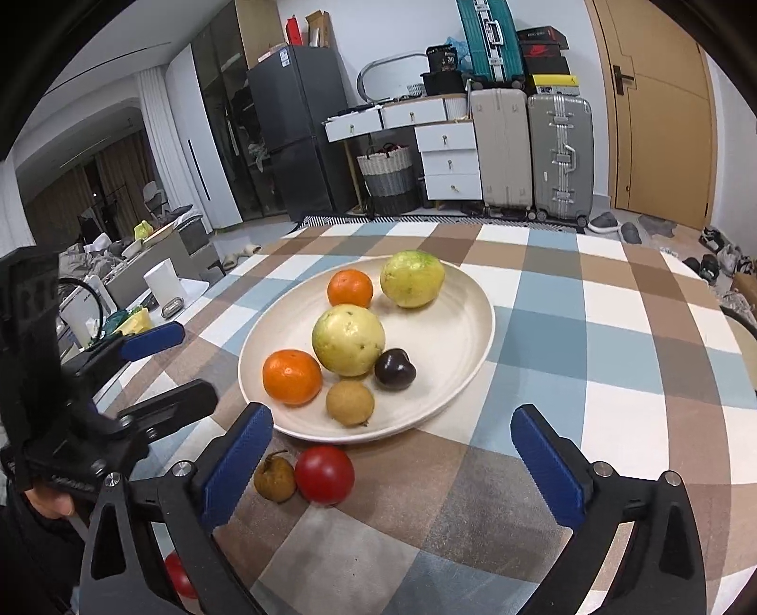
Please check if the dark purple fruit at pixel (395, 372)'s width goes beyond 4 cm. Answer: no
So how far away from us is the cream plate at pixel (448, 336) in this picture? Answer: 22.7 cm
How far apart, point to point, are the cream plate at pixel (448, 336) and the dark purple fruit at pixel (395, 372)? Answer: 6.3 cm
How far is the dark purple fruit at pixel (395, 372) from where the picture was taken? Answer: 18.5 cm
